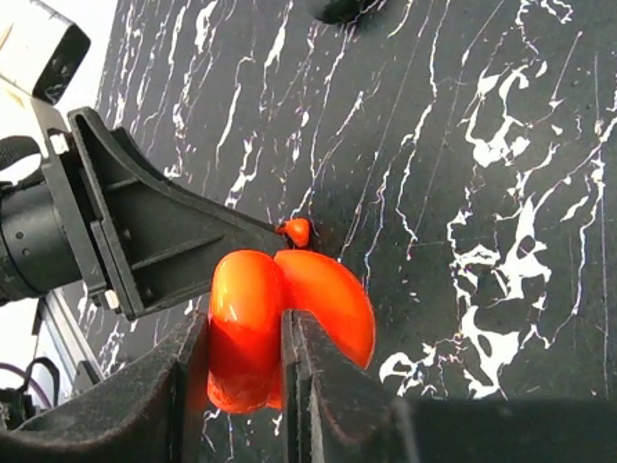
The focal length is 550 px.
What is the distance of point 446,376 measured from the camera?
0.775ft

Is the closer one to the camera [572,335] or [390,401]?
[390,401]

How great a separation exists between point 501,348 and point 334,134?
0.503 feet

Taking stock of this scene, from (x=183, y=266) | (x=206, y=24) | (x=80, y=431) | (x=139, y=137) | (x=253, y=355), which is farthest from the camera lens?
(x=139, y=137)

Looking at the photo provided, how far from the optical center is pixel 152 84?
537 mm

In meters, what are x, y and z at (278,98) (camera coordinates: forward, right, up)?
(0.363, -0.020, 0.087)

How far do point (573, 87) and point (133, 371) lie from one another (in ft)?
0.633

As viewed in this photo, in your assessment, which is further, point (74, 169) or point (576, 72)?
point (74, 169)

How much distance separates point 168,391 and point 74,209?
18.8cm

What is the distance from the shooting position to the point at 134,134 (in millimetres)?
559

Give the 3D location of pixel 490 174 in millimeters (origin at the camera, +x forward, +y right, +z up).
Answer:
(234, 76, 24)

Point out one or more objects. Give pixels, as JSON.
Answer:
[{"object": "charging case", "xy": [324, 310]}]

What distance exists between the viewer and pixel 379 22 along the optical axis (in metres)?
0.299

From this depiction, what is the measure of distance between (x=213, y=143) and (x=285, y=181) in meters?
0.106

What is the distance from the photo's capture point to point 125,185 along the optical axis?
251 millimetres

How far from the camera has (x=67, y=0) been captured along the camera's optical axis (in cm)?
64.8

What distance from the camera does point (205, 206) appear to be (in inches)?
10.37

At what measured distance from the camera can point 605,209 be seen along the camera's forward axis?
0.647 ft
